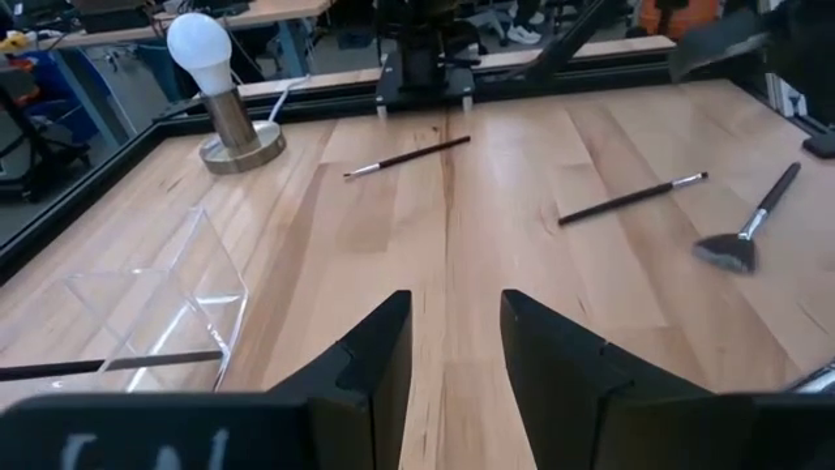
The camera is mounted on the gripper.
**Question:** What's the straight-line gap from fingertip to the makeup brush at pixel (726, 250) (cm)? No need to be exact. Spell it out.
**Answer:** twenty-six centimetres

